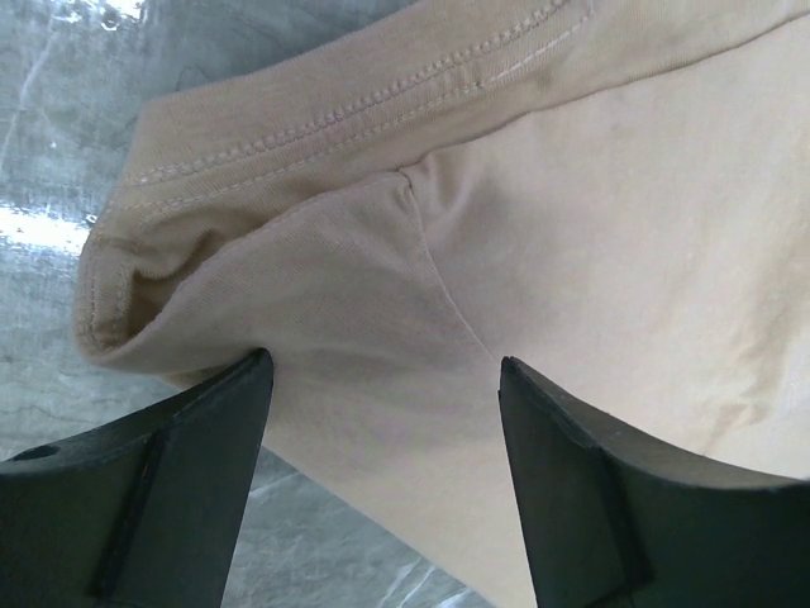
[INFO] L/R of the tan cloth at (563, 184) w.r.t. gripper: right
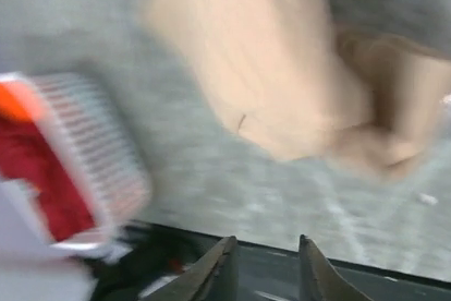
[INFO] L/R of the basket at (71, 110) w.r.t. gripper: left
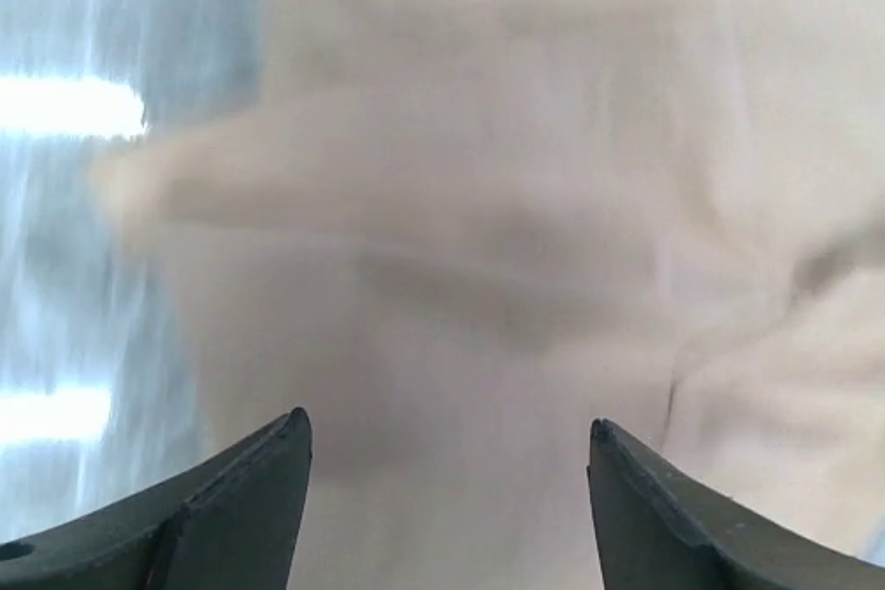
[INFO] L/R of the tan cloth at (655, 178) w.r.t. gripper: right
